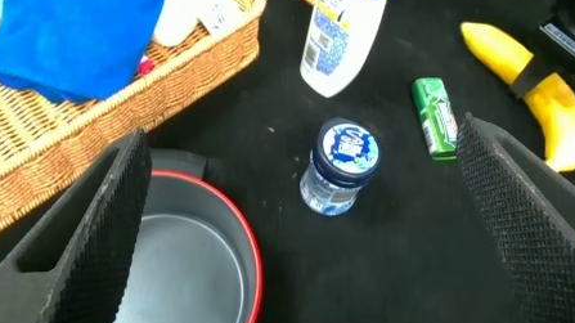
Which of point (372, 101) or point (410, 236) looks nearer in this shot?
point (410, 236)

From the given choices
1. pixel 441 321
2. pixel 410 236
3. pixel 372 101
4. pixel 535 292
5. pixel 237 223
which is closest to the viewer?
pixel 535 292

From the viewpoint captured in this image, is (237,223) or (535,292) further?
(237,223)

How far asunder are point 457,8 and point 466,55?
73 mm

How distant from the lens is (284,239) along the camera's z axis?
34.1cm

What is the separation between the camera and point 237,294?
31.6 cm

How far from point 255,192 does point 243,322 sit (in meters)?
0.109

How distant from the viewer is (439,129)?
0.388m

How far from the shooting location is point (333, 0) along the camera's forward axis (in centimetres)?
31.8

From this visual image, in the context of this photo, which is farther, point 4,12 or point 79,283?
point 4,12

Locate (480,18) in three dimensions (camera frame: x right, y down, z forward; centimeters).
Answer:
(22.5, -16.7, 48.8)

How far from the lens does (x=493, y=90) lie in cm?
44.1

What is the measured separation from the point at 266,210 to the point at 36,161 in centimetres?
17.9

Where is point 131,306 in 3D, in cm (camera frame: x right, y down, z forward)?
(-11.5, 10.7, 30.3)

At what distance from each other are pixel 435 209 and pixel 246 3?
0.252 metres

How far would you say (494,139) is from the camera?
0.121m

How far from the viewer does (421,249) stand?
0.354 m

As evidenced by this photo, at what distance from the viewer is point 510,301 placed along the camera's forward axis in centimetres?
34.4

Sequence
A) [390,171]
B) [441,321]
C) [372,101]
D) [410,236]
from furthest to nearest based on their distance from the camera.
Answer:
[372,101]
[390,171]
[410,236]
[441,321]

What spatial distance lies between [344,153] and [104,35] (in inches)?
9.15

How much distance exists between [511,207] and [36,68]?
1.193 ft

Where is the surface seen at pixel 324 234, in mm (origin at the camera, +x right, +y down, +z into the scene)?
(30, 60, 347)

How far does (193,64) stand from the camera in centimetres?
34.8
